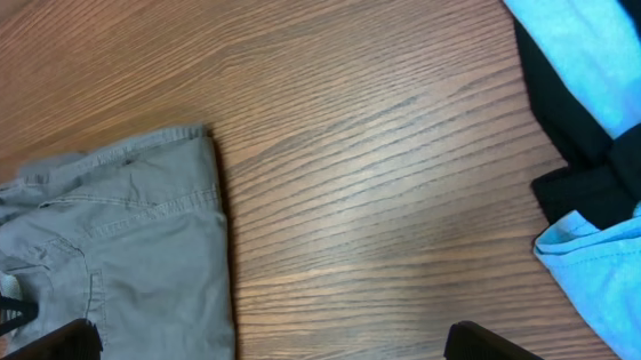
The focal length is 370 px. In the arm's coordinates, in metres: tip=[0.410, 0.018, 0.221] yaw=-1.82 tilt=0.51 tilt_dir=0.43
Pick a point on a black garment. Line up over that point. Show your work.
Black garment: pixel (593, 188)
Spot straight below the gripper: (363, 236)
Error right in the picture ≈ 0.144 m
Error up in the picture ≈ 0.042 m
Picture right, in the arm's axes = (cos(yaw), sin(yaw)) = (cos(-1.82), sin(-1.82)) = (-0.247, -0.969)
Picture up, in the arm's axes = (-sin(yaw), cos(yaw)) = (0.969, -0.247)
Move = error right × picture right + error up × picture up = 0.144 × (-0.247, -0.969) + 0.042 × (0.969, -0.247) = (0.005, -0.150) m
Target = tip + move = (0.410, 0.018) + (0.005, -0.150) = (0.415, -0.132) m
Distance to move = √(0.005² + (-0.150)²) = 0.150 m
Lined up to begin with (within 0.02 m)? 0.150 ≥ 0.02, so no
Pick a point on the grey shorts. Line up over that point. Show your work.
Grey shorts: pixel (98, 233)
Spot straight below the gripper: (363, 236)
Error right in the picture ≈ -0.256 m
Error up in the picture ≈ -0.006 m
Picture right, in the arm's axes = (cos(yaw), sin(yaw)) = (cos(-1.82), sin(-1.82)) = (-0.247, -0.969)
Picture up, in the arm's axes = (-sin(yaw), cos(yaw)) = (0.969, -0.247)
Move = error right × picture right + error up × picture up = -0.256 × (-0.247, -0.969) + (-0.006) × (0.969, -0.247) = (0.057, 0.250) m
Target = tip + move = (0.410, 0.018) + (0.057, 0.250) = (0.467, 0.268) m
Distance to move = √(0.057² + 0.250²) = 0.256 m
Lined up to begin with (within 0.02 m)? 0.256 ≥ 0.02, so no
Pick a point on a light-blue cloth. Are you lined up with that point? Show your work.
Light-blue cloth: pixel (581, 30)
Spot straight below the gripper: (363, 236)
Error right in the picture ≈ 0.141 m
Error up in the picture ≈ 0.147 m
Picture right, in the arm's axes = (cos(yaw), sin(yaw)) = (cos(-1.82), sin(-1.82)) = (-0.247, -0.969)
Picture up, in the arm's axes = (-sin(yaw), cos(yaw)) = (0.969, -0.247)
Move = error right × picture right + error up × picture up = 0.141 × (-0.247, -0.969) + 0.147 × (0.969, -0.247) = (0.108, -0.173) m
Target = tip + move = (0.410, 0.018) + (0.108, -0.173) = (0.518, -0.155) m
Distance to move = √(0.108² + (-0.173)²) = 0.204 m
Lined up (within 0.02 m)? 0.204 ≥ 0.02, so no
